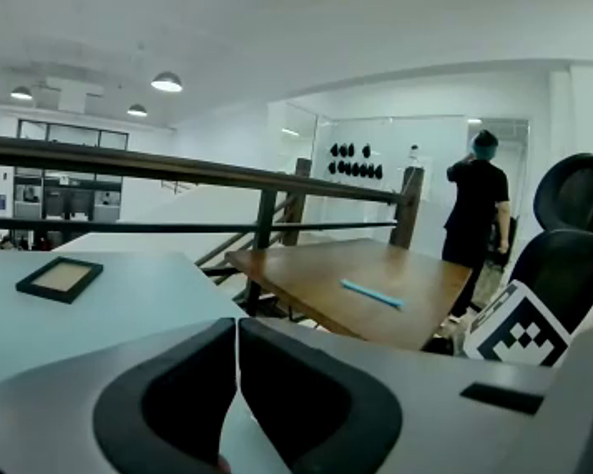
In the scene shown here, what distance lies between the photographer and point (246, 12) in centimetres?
267.7

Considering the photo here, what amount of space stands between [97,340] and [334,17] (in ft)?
11.402

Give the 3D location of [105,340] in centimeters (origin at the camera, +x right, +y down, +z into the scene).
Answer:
(-24.9, 15.3, 27.2)

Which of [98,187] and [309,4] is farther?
[98,187]

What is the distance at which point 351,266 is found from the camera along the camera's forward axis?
90.5cm

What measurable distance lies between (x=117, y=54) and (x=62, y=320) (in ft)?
16.782

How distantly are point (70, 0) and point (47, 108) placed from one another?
310.7 centimetres

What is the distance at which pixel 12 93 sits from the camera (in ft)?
7.783

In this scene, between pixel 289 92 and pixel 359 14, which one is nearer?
pixel 359 14

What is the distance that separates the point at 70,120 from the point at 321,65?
218.66 inches

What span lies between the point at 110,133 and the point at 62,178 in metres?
1.714

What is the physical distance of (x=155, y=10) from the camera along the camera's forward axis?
2252 mm

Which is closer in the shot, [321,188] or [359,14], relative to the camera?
[321,188]

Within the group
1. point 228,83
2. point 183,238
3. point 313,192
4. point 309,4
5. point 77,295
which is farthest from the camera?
point 228,83

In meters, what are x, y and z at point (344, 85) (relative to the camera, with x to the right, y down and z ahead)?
(0.616, -1.674, 2.567)

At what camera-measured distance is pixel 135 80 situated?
384.5 centimetres

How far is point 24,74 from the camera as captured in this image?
2.424m

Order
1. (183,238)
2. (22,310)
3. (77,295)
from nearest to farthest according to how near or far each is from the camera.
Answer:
(22,310) < (77,295) < (183,238)

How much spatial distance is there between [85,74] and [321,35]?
15.584 ft

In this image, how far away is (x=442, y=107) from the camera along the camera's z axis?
339.9 centimetres

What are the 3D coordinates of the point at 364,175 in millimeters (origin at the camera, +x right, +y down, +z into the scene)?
(1223, -1052, 4394)

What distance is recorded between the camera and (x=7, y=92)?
239.6 centimetres

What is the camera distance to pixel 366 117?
4179 millimetres
